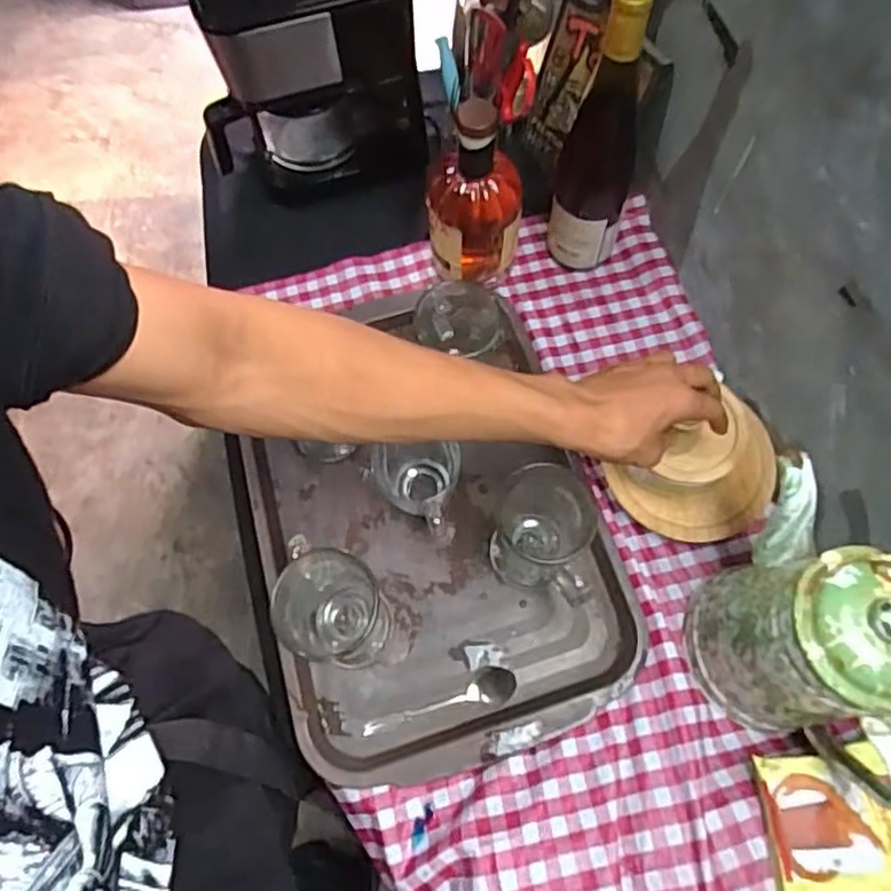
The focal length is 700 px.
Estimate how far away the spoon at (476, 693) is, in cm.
58.3
